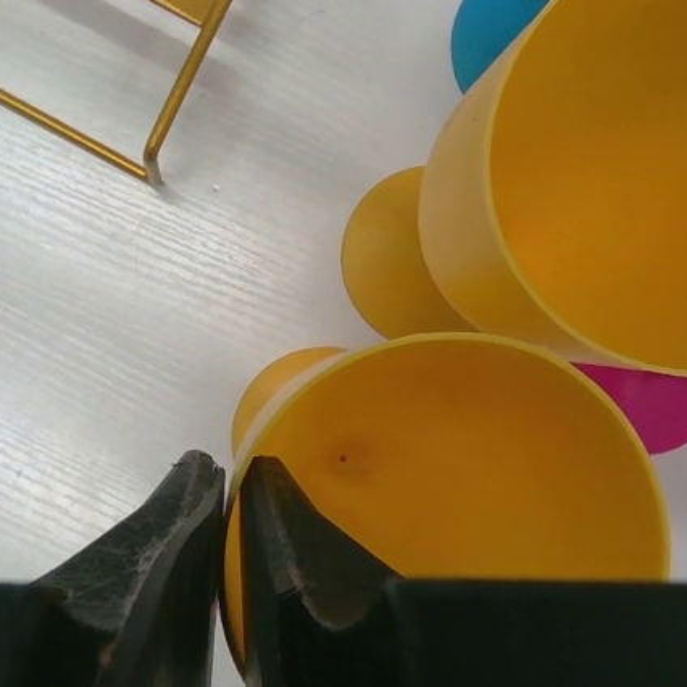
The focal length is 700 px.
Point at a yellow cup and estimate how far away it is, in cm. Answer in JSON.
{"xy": [458, 447], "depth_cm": 17.3}
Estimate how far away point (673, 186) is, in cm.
17.4
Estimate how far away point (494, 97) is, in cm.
12.1
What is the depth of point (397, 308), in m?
0.29
